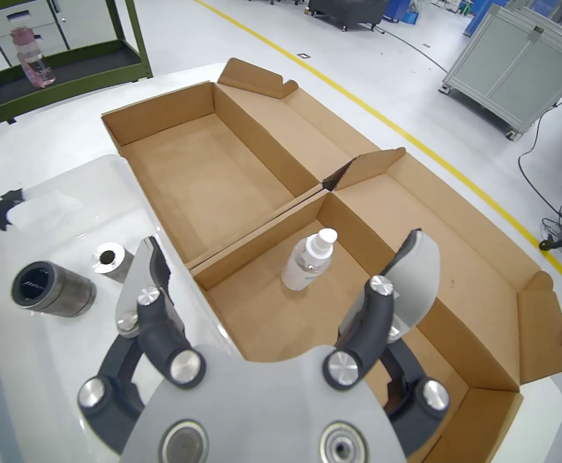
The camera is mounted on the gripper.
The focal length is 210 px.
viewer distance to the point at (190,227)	0.31 m
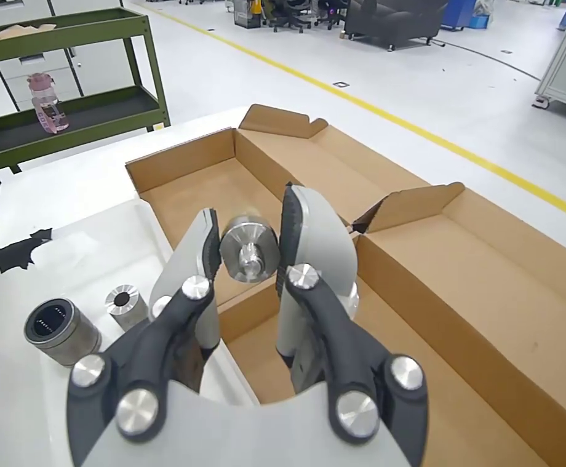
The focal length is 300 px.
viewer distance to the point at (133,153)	0.60 m
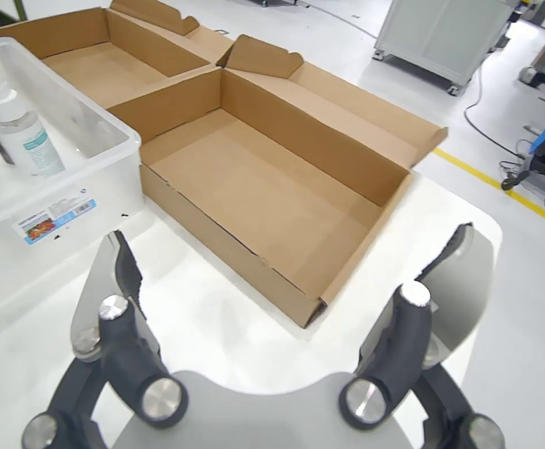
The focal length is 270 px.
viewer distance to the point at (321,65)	2.19 m
